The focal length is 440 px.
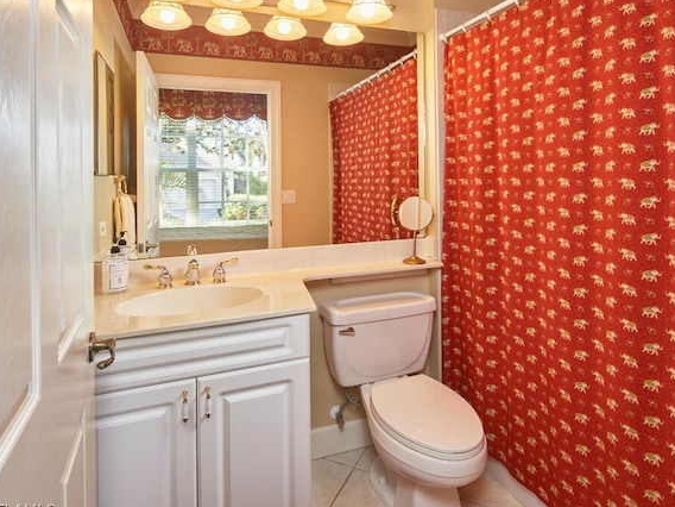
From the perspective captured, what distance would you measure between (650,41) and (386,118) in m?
1.16

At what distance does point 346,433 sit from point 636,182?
1602mm

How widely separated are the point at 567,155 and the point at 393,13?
1.12 metres

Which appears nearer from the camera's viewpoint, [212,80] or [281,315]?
[281,315]

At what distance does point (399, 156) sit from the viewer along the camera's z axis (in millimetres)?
2150

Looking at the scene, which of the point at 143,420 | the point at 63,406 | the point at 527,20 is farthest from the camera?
the point at 527,20

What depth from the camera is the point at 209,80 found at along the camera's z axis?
1.80 meters

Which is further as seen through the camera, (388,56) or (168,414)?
(388,56)

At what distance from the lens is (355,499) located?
5.90 feet

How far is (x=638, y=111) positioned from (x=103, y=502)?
5.91 ft

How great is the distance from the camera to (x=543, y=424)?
5.22 ft

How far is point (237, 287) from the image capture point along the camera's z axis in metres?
1.66

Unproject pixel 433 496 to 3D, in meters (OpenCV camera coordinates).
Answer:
(0.34, 0.86, 1.57)

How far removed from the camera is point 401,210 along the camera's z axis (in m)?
2.09

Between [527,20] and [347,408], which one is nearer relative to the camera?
[527,20]

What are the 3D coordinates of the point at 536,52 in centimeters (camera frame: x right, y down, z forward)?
(70, -70, 150)

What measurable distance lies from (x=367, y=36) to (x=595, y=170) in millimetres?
1245

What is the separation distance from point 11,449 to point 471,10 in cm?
231

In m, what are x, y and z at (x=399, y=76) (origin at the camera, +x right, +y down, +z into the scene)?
(0.31, -0.87, 2.11)

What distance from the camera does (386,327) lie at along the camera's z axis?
1837 mm

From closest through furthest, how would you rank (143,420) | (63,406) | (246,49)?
(63,406) < (143,420) < (246,49)

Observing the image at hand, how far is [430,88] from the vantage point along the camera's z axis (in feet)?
6.71

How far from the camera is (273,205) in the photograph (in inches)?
75.9
